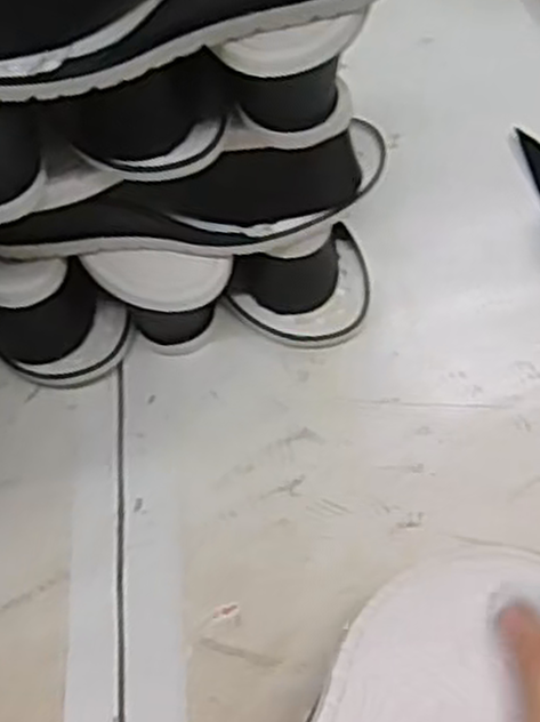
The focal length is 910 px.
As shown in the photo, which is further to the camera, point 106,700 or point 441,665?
point 106,700

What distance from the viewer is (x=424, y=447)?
0.481 m

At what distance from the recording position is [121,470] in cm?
49.8

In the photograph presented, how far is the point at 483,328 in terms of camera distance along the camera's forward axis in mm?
523

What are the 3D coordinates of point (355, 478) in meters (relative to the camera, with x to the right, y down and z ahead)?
(0.045, 0.061, 0.475)

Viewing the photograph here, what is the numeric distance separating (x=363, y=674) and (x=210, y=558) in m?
0.119

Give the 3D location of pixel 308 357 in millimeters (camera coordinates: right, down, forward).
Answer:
(23, -2, 528)

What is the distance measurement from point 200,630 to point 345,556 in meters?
0.078

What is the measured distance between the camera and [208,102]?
0.440 meters

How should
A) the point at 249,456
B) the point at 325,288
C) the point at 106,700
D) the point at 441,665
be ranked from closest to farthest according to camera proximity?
the point at 441,665, the point at 106,700, the point at 249,456, the point at 325,288

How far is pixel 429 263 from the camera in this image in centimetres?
56.0

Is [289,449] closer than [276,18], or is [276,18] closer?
[276,18]

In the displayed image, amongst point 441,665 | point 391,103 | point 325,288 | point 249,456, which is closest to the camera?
point 441,665

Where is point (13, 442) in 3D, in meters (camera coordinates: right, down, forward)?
(-0.141, 0.045, 0.518)

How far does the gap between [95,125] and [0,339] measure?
158 millimetres

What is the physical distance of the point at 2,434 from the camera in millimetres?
522

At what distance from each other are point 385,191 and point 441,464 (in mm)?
208

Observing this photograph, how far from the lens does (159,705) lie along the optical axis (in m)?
0.420

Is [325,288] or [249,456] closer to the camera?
[249,456]

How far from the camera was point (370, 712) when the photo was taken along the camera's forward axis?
0.355 m

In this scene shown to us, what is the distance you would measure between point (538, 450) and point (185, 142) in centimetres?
23.6

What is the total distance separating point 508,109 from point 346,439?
0.280 metres

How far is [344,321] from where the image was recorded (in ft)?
1.754
